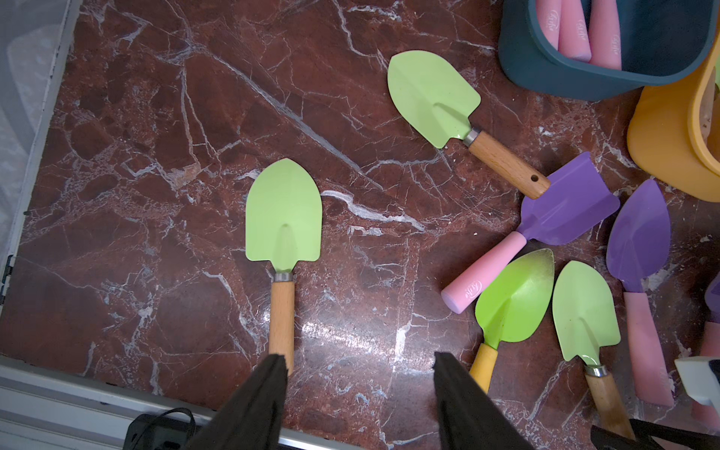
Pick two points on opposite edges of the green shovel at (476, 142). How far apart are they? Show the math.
Real size ≈ 18.8 cm
Endpoints: (393, 56), (528, 196)
Size in pixels = sqrt((528 - 393)^2 + (196 - 56)^2) = 194 px
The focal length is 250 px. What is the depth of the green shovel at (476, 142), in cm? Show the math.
Distance = focal length * real size / size in pixels = 250 * 18.8 / 194 = 24.2 cm
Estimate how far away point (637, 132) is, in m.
0.262
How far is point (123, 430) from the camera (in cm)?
25.2
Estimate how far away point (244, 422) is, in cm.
6.5
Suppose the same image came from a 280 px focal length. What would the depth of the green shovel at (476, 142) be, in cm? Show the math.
Distance = focal length * real size / size in pixels = 280 * 18.8 / 194 = 27.1 cm
